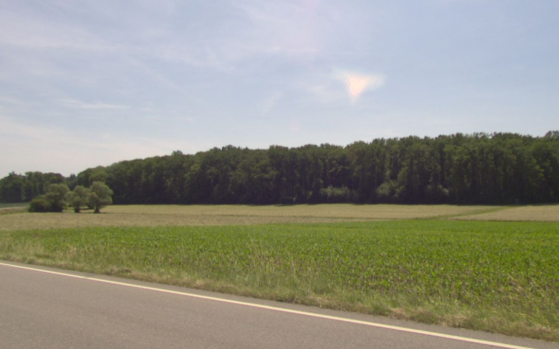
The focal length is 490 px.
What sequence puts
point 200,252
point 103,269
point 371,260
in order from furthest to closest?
point 200,252
point 371,260
point 103,269

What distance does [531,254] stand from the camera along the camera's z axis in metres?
25.2

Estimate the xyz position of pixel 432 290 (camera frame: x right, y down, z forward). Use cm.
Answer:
(506, 374, 1600)

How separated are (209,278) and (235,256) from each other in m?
14.9

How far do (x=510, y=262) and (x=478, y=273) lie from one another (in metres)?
4.34

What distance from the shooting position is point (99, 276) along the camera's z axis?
11.5 m

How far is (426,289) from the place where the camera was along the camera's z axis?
15.4 m

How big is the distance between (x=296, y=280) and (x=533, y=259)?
16320mm

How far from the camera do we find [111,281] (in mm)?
10680

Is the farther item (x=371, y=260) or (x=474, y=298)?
(x=371, y=260)

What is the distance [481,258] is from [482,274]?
4.87 m

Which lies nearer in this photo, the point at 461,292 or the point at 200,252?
the point at 461,292

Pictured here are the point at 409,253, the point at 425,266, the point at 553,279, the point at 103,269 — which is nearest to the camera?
the point at 103,269

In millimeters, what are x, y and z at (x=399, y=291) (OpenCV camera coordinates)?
(3998, 3788, 16117)

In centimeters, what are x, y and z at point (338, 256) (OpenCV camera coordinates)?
(307, 416, 2514)

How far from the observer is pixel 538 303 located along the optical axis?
12242 millimetres

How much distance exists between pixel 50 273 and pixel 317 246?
21.7 m

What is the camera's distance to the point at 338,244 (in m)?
32.1

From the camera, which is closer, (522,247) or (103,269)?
(103,269)

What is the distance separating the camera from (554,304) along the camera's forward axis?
1323 centimetres

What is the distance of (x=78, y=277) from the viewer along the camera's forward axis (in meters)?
11.5

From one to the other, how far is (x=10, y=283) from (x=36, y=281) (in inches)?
21.1

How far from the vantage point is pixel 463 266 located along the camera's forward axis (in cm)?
1997
